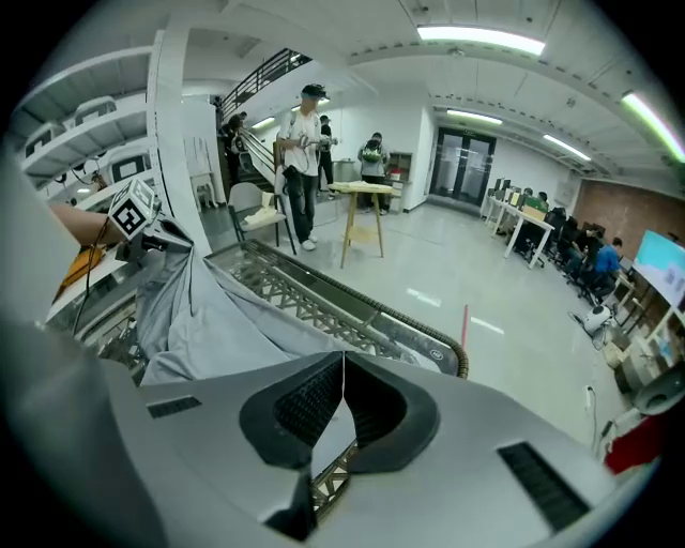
Query: The spot at pixel (265, 381) and the spot at pixel (258, 319): which of them is farther from the lens?
Result: Looks like the spot at pixel (258, 319).
Query: Less than 5m from the camera: is that where the spot at pixel (412, 150) is? (Y/N)
Result: Y
Query: Based on this photo, what's the distance between the spot at pixel (412, 150) and the spot at pixel (415, 253)?
Result: The distance is about 2.46m.
Query: is the spot at pixel (427, 239) closer than 3m to the camera
(Y/N)
Result: Y
Query: Depth estimate for the spot at pixel (456, 239), please.
Result: I'd say 2.34m.
